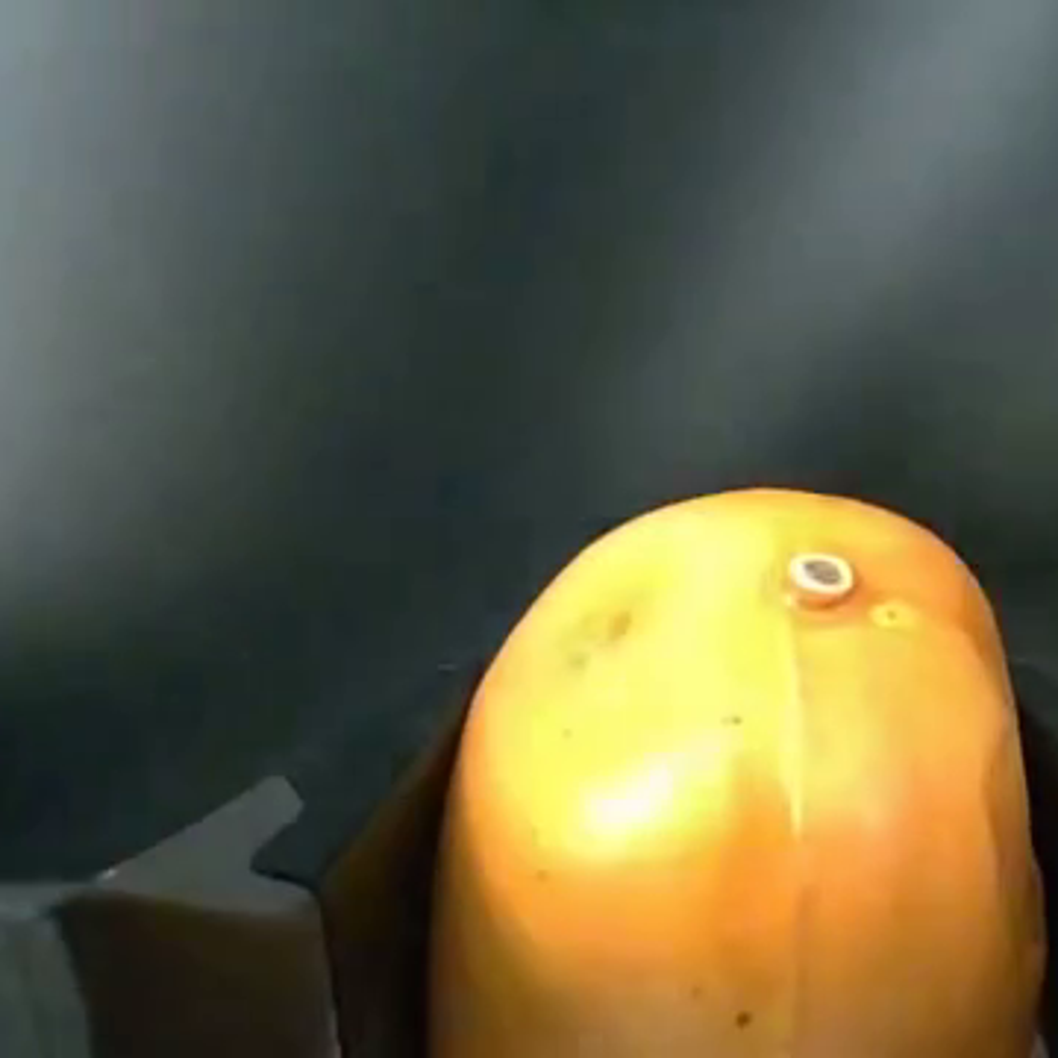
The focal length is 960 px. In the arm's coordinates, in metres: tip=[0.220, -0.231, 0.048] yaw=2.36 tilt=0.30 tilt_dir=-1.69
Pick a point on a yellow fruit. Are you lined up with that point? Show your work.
Yellow fruit: at (730, 809)
Spot straight below the gripper: (720, 704)
Offset right in the image ≈ 0.006 m
Offset up in the image ≈ 0.006 m (as if seen from straight overhead; perspective puts the point's pixel below the landing spot)
Image right, in the arm's axes = (cos(yaw), sin(yaw)) = (cos(2.36), sin(2.36)) = (-0.710, 0.704)
Image up, in the arm's axes = (-sin(yaw), cos(yaw)) = (-0.704, -0.710)
Move = offset right × image right + offset up × image up = 0.006 × (-0.710, 0.704) + 0.006 × (-0.704, -0.710) = (-0.008, 0.000) m
Target = tip + move = (0.220, -0.231) + (-0.008, 0.000) = (0.212, -0.231) m
Length of the move = √((-0.008)² + 0.000²) = 0.008 m
Lined up (within 0.02 m)? 0.008 < 0.02, so yes
